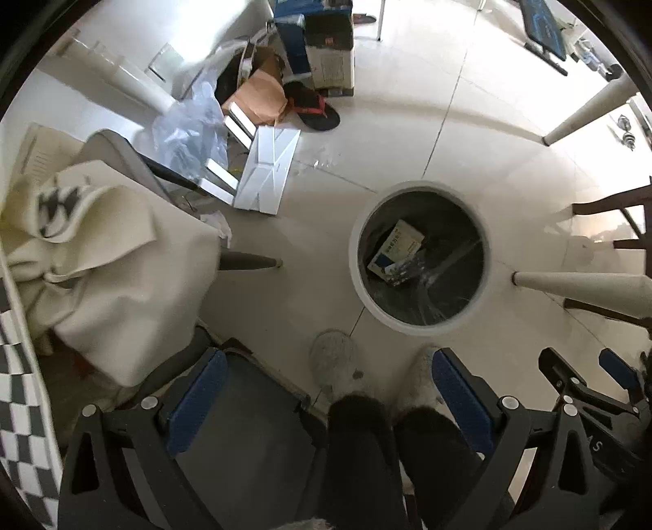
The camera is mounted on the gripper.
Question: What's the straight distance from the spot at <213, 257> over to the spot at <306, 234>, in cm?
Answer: Best guess: 44.2 centimeters.

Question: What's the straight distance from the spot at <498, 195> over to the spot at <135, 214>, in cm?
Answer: Best guess: 83.6 centimeters.

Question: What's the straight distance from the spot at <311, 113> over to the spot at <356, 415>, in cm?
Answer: Best guess: 79.9 centimeters.

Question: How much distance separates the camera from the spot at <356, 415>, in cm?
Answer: Depth: 46.1 centimeters.

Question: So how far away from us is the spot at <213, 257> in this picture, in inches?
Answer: That's 9.0 inches.

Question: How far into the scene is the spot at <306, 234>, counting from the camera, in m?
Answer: Looks like 0.657 meters.

